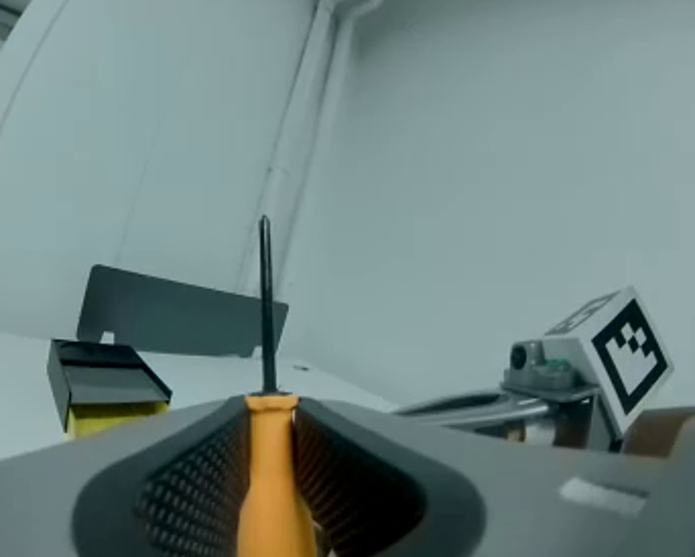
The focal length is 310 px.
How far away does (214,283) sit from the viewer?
44.16 inches

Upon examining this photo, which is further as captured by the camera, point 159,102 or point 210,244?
point 210,244

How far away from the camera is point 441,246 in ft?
4.00

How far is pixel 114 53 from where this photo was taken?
646 millimetres

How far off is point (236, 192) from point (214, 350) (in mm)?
638

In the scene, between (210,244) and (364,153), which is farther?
(364,153)

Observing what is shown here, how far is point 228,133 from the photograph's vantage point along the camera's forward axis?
1.07 m

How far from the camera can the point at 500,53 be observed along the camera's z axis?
3.893 ft

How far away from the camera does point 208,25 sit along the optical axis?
895 mm

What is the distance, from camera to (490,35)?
1.22 m

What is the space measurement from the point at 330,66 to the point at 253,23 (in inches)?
22.51

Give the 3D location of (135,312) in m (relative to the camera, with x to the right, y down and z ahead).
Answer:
(-0.632, 0.117, 0.782)

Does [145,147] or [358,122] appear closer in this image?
[145,147]

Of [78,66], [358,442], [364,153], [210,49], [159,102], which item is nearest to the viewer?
[358,442]

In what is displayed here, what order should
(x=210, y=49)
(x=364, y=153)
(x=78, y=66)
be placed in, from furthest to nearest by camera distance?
(x=364, y=153) > (x=210, y=49) > (x=78, y=66)

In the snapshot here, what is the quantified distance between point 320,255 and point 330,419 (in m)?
1.38

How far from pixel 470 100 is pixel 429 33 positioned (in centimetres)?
53.1

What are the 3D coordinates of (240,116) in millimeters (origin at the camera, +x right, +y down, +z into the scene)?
(-418, -672, 1103)

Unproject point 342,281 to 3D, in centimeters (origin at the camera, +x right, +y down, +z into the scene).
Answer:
(-2.1, 1.4, 138.8)

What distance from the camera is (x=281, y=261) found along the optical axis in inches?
54.47

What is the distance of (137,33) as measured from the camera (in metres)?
0.68

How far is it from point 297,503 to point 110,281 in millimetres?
886

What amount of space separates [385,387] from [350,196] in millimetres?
860
